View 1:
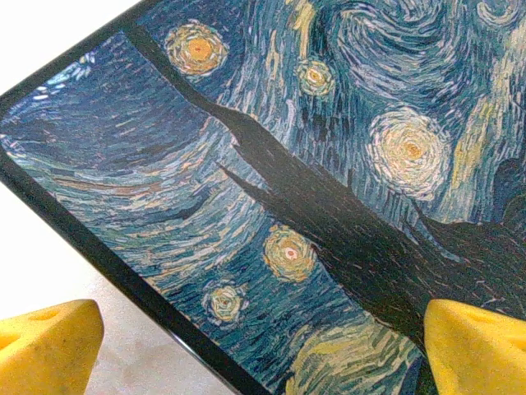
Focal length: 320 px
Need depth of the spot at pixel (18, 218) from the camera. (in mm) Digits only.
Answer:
145
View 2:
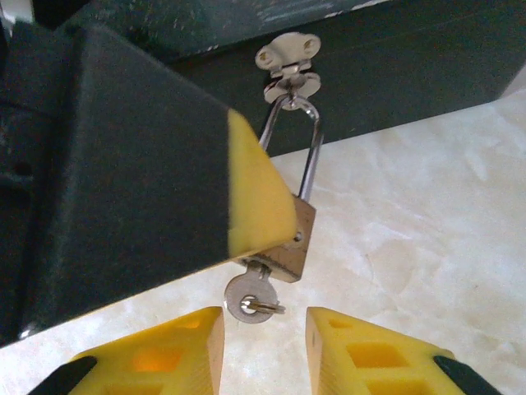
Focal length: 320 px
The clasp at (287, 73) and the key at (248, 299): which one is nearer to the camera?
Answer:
key
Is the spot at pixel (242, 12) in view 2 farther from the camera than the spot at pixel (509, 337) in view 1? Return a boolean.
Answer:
true
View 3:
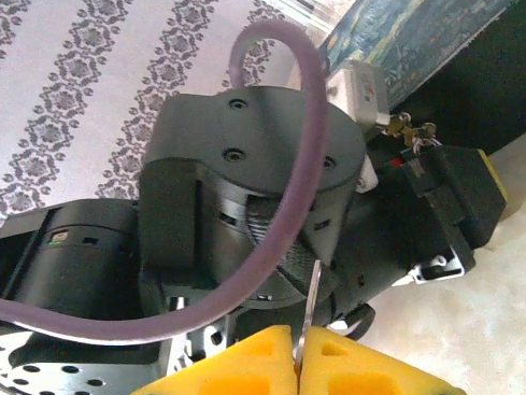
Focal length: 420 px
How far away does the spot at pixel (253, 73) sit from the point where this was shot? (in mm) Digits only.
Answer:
839
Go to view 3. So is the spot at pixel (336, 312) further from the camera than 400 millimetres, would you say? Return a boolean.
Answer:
false
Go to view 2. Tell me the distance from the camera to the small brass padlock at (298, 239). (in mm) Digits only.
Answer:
102
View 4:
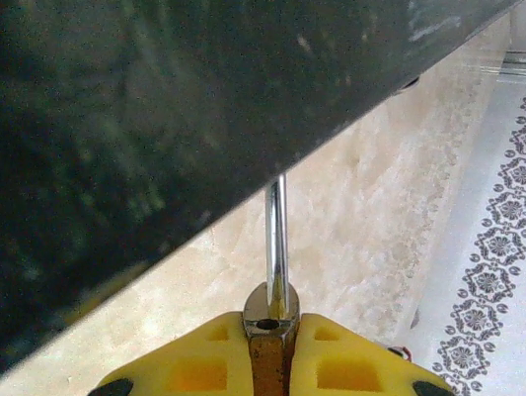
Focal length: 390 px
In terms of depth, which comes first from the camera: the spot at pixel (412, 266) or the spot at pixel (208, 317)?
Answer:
spot at pixel (208, 317)
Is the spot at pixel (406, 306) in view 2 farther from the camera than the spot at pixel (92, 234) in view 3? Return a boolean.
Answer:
false
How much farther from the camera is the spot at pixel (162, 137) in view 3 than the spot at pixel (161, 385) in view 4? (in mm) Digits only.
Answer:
60
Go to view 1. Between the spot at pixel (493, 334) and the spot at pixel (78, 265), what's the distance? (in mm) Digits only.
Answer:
155
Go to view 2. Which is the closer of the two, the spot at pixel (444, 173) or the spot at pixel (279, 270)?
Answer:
spot at pixel (279, 270)
